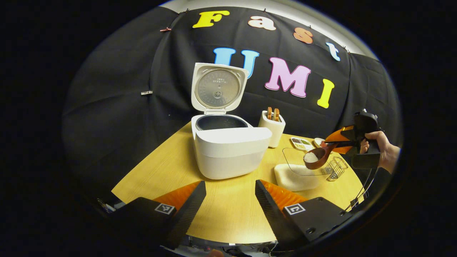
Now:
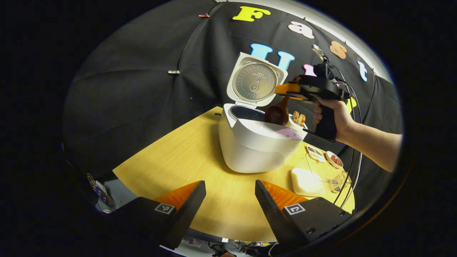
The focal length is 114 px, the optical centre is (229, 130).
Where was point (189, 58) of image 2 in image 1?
[157, 76]
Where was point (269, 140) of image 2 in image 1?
[231, 146]
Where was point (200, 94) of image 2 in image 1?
[177, 110]
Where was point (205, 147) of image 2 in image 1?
[183, 160]
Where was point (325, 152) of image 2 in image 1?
[312, 140]
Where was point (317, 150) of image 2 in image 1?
[303, 140]
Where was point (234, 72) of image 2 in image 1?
[194, 84]
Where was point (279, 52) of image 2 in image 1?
[242, 51]
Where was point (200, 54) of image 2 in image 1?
[167, 70]
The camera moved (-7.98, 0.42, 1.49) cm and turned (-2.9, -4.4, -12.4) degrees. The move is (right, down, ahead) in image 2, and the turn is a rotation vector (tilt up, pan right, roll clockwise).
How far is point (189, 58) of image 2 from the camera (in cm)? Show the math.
In image 1: (157, 76)
Lens distortion: too large to triangulate
Estimated depth ~ 65.6 cm
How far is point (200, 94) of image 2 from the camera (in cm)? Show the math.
In image 1: (177, 110)
Lens distortion: too large to triangulate
Estimated depth ~ 81.0 cm
